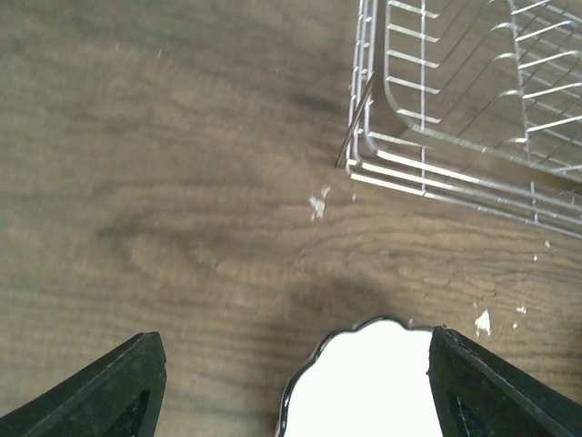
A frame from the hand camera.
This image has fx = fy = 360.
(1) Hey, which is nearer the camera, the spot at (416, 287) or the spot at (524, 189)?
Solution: The spot at (416, 287)
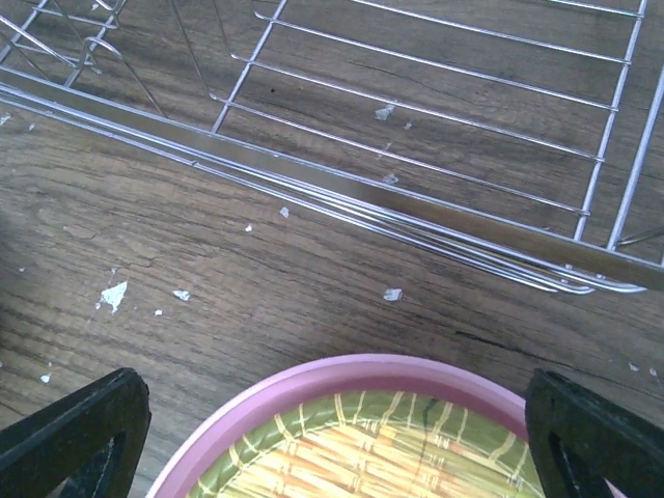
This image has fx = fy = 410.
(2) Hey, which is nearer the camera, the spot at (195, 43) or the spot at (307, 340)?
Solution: The spot at (307, 340)
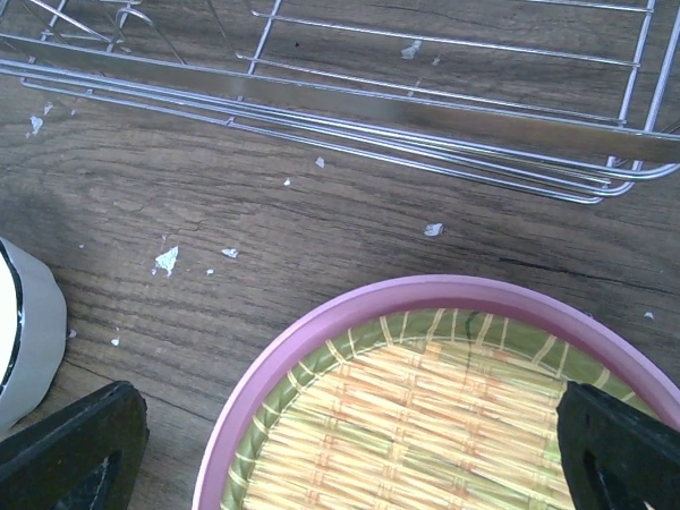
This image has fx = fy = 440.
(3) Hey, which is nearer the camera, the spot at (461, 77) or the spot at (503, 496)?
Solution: The spot at (503, 496)
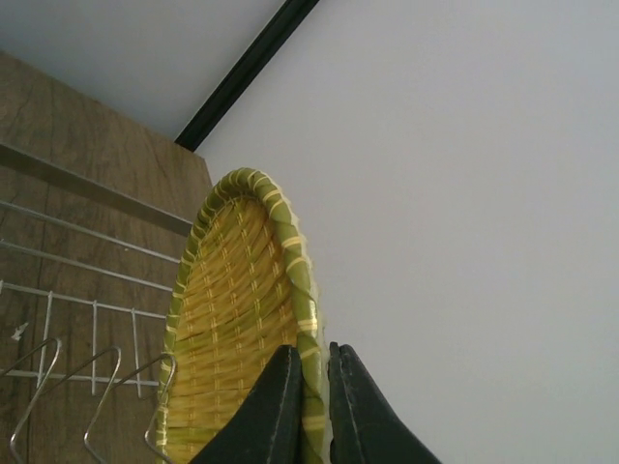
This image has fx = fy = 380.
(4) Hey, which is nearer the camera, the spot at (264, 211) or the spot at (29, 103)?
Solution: The spot at (264, 211)
